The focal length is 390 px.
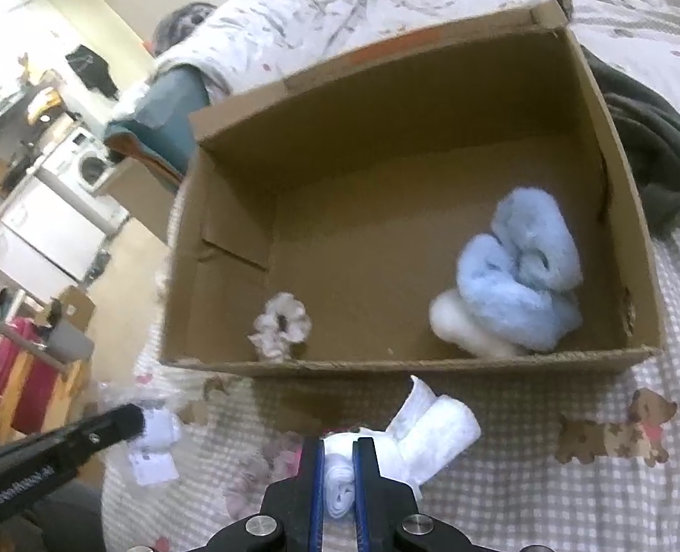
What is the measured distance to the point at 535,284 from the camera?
19.5 centimetres

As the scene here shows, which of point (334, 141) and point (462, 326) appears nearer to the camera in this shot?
point (462, 326)

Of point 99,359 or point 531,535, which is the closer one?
point 531,535

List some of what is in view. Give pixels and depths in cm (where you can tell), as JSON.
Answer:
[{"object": "cardboard box", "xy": [406, 365], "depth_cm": 15.8}, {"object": "bed", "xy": [661, 515]}, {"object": "rolled white cloth", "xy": [431, 432], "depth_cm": 12.8}]

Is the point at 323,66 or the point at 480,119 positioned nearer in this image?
the point at 480,119

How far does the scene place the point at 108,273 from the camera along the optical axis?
223.1 centimetres

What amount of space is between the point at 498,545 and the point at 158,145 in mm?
694

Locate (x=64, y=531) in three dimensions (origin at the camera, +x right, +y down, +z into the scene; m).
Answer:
(-0.260, 0.219, 0.237)

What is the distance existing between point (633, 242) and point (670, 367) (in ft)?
0.286

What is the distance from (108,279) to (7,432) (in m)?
1.264

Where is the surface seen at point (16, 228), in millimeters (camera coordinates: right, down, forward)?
(-2057, -432, 1896)

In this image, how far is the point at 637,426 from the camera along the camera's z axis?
0.493 ft

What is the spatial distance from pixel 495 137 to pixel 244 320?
9.80 inches

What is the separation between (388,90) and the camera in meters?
0.243

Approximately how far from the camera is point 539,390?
0.200m

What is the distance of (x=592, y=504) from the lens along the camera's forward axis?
0.133m

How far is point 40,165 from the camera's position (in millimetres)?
2133

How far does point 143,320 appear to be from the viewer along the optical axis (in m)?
1.571
